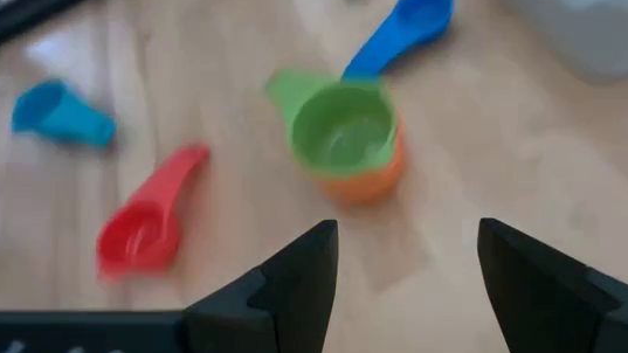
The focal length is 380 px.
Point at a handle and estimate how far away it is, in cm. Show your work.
Position in the image: (159, 191)
Endpoints: (152, 202), (204, 145)
Span in the image = sqrt((204 - 152)^2 + (202 - 145)^2) = 77 px
Actual span: about 6.7 cm
Depth = focal length * actual span / span in the image = 380 * 6.7 / 77 = 33.1 cm
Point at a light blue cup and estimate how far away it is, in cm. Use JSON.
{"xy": [53, 113], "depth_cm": 38.2}
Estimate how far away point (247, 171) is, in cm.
33.4
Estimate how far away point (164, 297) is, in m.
0.299
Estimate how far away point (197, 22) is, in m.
0.449
